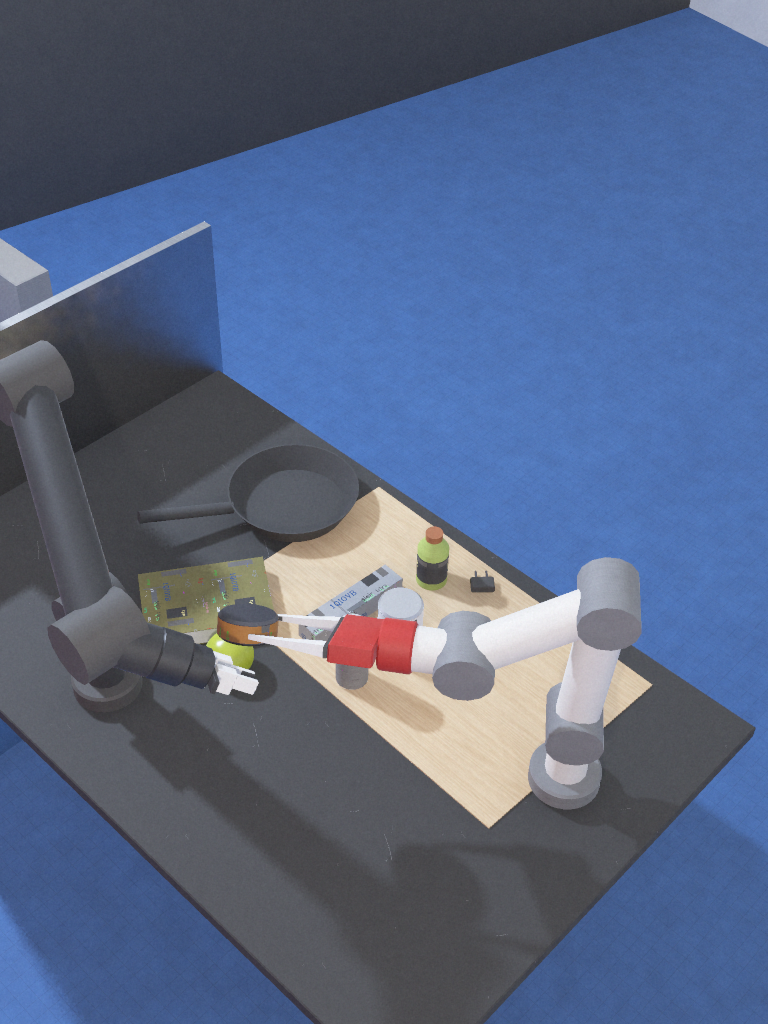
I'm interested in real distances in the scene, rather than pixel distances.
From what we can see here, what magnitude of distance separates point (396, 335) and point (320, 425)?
0.467 m

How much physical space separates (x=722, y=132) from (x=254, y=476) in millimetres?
3108

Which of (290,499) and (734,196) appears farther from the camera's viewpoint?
(734,196)

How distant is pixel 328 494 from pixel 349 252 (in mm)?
1964

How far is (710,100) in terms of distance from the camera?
506.1 centimetres

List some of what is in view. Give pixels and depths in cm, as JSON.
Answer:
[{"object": "bottle", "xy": [432, 560], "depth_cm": 226.4}, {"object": "box", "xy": [354, 601], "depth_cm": 224.2}]

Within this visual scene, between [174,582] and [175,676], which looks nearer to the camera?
[175,676]

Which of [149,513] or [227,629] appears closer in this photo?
[227,629]

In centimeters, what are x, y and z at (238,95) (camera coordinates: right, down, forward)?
(-49.8, -142.7, 456.5)

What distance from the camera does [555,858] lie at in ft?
6.381

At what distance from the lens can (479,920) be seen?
1872 millimetres

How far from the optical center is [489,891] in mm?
1905

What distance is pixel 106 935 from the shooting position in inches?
101.05

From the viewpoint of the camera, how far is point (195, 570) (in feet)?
7.520

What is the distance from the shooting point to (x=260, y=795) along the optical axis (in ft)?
6.604

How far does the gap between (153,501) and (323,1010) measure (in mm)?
1033

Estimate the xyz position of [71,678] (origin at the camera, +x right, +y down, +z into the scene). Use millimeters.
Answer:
(-498, 266, 2125)

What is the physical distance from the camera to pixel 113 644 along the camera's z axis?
1.585 meters
